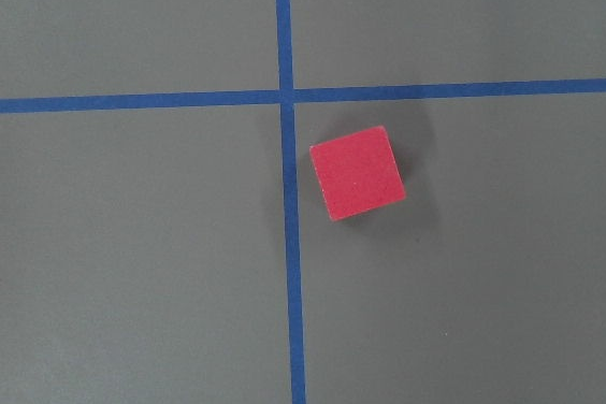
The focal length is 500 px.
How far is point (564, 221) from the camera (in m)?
0.37
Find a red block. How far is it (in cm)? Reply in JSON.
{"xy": [357, 170], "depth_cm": 30.9}
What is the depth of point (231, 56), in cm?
35.5
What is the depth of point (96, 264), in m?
0.35
